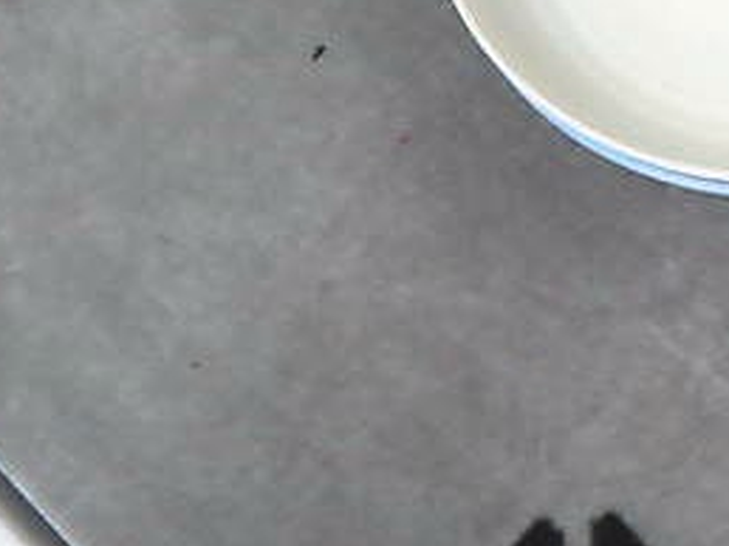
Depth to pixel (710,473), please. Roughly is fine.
30cm

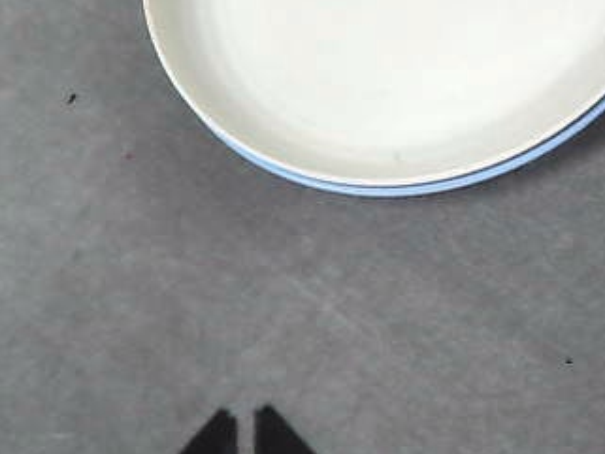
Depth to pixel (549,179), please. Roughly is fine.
32cm

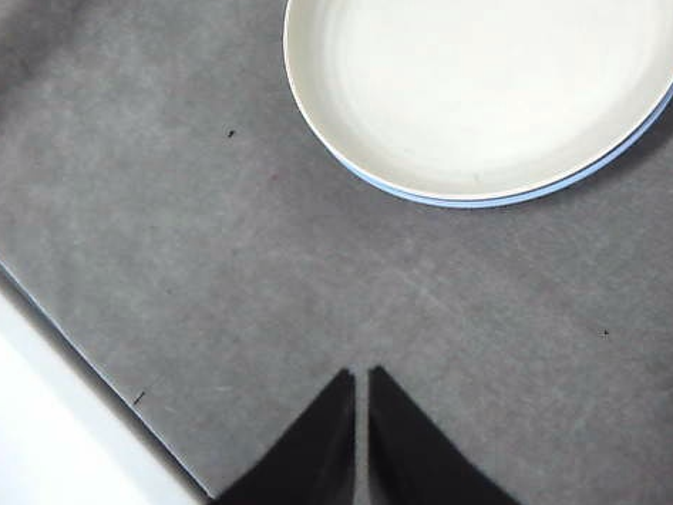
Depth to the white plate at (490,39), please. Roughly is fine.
34cm

